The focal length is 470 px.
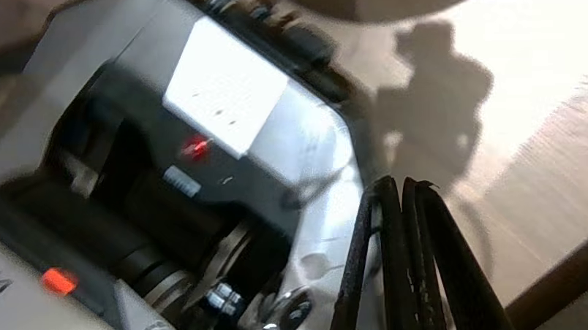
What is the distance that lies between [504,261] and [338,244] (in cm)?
32.6

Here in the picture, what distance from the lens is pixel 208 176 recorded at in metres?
0.57

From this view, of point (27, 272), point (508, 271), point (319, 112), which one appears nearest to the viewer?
point (27, 272)

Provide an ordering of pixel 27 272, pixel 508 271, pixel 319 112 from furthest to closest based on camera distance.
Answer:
pixel 508 271 → pixel 319 112 → pixel 27 272

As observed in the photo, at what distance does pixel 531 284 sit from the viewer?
677 mm

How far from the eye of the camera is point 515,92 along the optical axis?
2.090 feet

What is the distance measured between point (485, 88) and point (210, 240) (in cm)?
43.8

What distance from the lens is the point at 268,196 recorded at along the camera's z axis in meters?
0.55

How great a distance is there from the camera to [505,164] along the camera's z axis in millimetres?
660

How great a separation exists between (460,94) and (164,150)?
41.2 centimetres

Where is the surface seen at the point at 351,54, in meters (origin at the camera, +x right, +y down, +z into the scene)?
(0.089, -0.167, 0.717)

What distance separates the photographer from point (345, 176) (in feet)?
1.62

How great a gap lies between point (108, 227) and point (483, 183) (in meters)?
0.51

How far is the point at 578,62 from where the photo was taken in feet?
1.97

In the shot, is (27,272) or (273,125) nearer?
(27,272)

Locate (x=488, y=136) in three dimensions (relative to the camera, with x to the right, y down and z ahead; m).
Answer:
(0.283, -0.043, 0.662)

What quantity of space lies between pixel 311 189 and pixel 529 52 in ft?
1.21

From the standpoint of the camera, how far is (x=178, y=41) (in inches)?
20.91

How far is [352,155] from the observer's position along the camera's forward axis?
1.592 ft

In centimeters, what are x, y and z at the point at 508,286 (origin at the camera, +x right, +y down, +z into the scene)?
(33.5, 18.9, 69.0)

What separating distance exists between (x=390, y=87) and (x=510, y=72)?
172 millimetres

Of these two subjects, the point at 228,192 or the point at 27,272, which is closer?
the point at 27,272

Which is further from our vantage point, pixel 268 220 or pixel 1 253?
pixel 268 220
